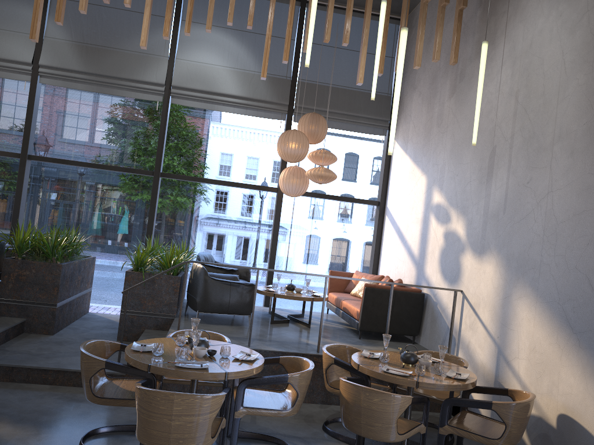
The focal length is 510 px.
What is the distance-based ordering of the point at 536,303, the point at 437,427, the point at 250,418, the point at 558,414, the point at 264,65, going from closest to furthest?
the point at 558,414, the point at 536,303, the point at 250,418, the point at 437,427, the point at 264,65

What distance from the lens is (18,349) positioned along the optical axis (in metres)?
5.66

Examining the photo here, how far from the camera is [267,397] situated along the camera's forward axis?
13.9 ft

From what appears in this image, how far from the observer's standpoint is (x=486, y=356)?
17.2 feet

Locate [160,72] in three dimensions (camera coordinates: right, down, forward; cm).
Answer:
(-225, -247, 847)

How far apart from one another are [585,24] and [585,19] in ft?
0.15

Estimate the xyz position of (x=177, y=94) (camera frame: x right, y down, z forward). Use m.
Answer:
(-1.99, -2.13, 8.53)

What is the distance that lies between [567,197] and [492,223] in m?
1.16

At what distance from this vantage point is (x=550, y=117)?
468 cm

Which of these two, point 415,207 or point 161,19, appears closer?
point 415,207

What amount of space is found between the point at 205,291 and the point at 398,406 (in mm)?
3369

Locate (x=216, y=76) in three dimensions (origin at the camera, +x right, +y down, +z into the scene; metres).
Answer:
(-1.35, -2.46, 8.63)

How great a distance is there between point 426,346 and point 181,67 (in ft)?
19.1

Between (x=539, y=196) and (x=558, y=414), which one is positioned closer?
(x=558, y=414)

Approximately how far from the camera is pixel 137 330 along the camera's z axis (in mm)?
6629

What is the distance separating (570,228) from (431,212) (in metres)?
2.84

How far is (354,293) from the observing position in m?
8.18

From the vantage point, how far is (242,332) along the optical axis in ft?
20.6

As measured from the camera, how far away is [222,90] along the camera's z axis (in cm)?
859

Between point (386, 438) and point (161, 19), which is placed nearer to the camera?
point (386, 438)

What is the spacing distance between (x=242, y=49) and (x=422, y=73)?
9.91 feet

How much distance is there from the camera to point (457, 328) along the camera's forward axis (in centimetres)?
590

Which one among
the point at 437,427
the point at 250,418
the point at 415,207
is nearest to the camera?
the point at 250,418
